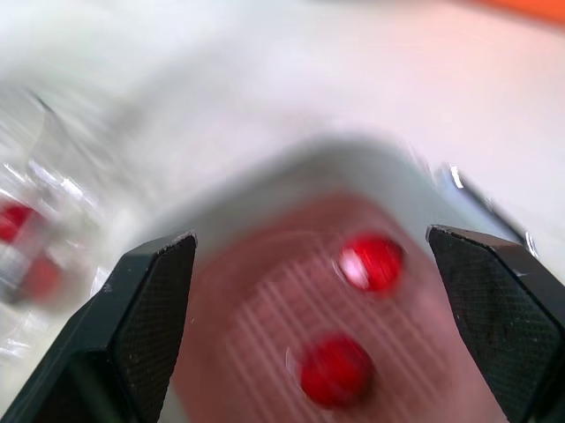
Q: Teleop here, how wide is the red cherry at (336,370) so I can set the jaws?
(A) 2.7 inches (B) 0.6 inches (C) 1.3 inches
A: C
